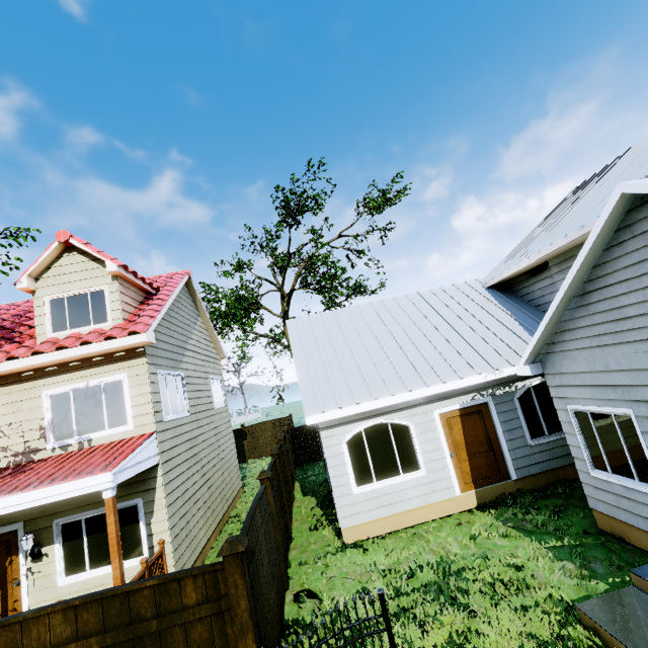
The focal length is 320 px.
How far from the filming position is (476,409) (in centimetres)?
905

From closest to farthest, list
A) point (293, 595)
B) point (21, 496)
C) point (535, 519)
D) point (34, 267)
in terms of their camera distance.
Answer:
point (21, 496), point (293, 595), point (535, 519), point (34, 267)

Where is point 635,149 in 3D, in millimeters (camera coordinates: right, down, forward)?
(10067, -5648, 10477)

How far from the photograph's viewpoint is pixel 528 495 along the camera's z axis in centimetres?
862

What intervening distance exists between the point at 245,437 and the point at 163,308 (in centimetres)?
1577

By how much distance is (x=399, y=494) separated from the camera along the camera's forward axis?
8.45m

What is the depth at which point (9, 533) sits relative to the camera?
24.3 ft

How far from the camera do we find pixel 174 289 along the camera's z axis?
10.8 meters

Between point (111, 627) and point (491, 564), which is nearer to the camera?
point (111, 627)

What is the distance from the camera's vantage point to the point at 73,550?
746 cm

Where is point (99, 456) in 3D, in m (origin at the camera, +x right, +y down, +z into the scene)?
(-4.78, 2.81, 6.90)

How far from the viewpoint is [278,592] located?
20.5 feet

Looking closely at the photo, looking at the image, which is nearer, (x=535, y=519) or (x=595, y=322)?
(x=595, y=322)

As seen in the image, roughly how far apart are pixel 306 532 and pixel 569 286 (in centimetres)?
918

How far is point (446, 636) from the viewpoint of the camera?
494 centimetres

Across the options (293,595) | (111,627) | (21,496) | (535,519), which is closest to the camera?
(111,627)

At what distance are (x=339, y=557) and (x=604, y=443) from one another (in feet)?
20.2

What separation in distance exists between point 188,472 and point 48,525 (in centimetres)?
314

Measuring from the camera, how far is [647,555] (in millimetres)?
5492

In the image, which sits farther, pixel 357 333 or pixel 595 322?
pixel 357 333

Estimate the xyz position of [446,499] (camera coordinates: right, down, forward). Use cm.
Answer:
(321, 462, 852)

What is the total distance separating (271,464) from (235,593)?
4.97 m

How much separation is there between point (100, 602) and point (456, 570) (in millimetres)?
6137
